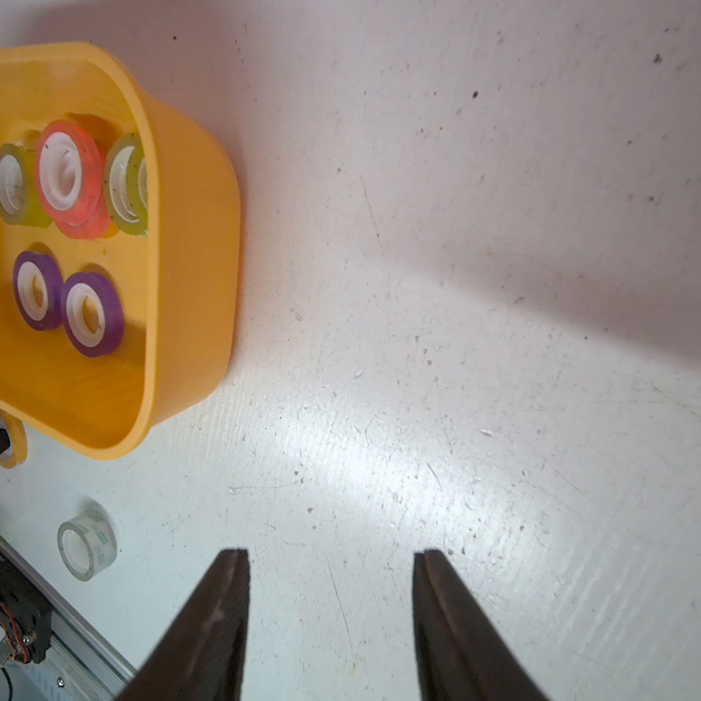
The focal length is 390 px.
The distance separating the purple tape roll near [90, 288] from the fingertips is 9.8 inches.
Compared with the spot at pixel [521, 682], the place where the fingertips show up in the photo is higher.
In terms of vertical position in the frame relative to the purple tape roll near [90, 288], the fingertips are further down.
